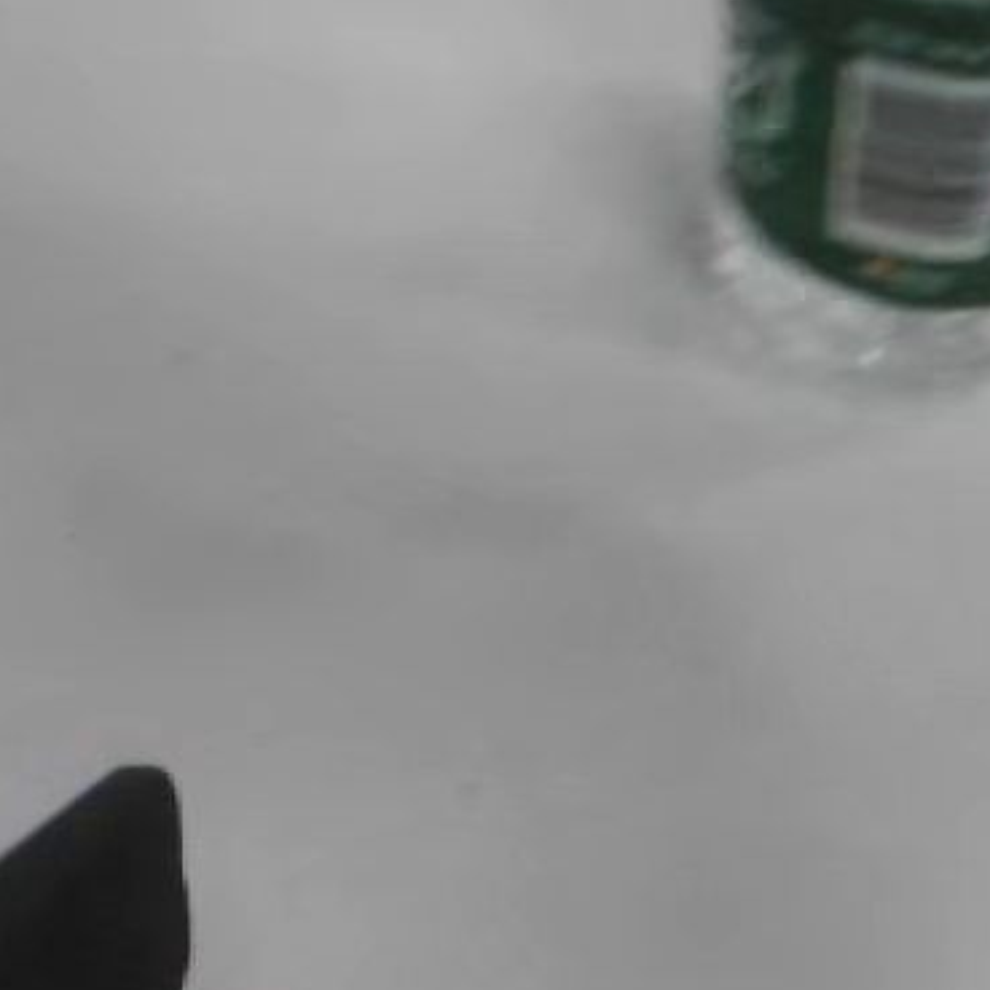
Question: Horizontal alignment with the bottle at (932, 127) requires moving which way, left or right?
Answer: Right.

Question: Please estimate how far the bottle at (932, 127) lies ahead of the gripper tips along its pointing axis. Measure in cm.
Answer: About 10 cm along the axis.

